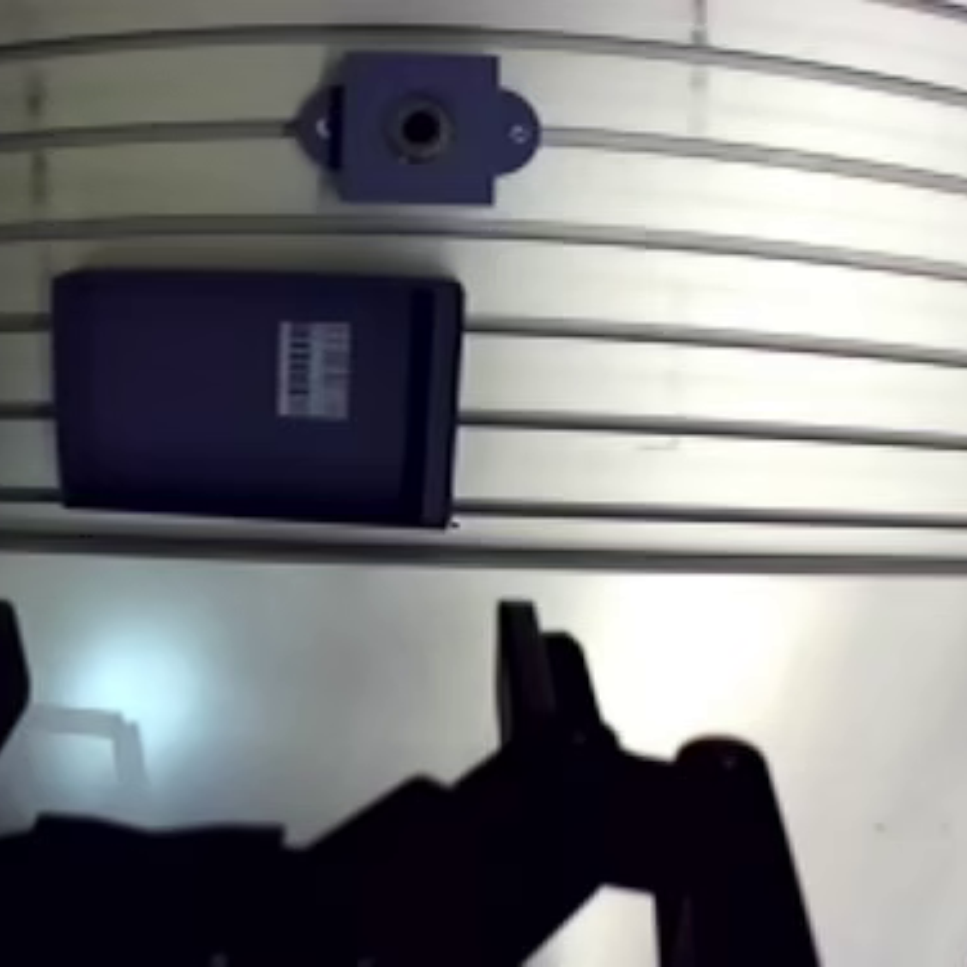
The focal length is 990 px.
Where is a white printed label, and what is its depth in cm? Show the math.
Pixel: (309, 340)
Edge pixels: (315, 322), (315, 417)
Span in pixels = 417 − 322 = 95 px
Physical span ≈ 5.0 cm
Distance = focal length × physical span / span in pixels = 990 × 5.0 / 95 = 52.1 cm
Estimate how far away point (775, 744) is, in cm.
57.8
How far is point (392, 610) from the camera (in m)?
0.548
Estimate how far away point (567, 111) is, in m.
0.465
